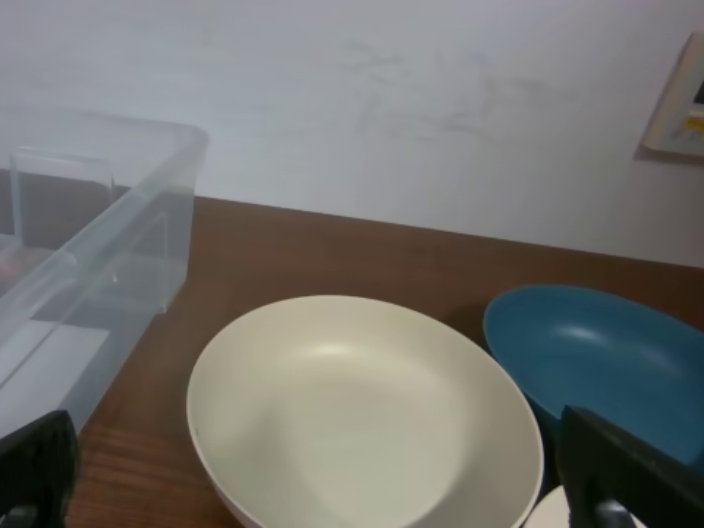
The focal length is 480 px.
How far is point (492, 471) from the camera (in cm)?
27.7
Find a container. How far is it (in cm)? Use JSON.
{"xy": [19, 206], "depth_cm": 45.2}
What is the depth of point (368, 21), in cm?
51.6
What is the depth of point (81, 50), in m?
0.564
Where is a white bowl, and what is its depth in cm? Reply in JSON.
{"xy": [364, 430], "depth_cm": 31.7}
